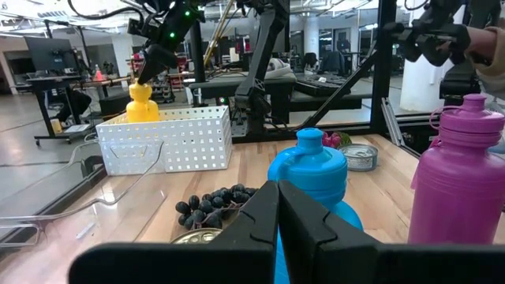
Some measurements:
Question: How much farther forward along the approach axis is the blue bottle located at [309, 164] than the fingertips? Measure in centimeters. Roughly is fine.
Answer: about 9 cm

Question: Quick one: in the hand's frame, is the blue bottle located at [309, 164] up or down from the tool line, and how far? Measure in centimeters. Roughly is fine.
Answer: down: 3 cm

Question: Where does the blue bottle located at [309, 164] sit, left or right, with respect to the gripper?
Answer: right

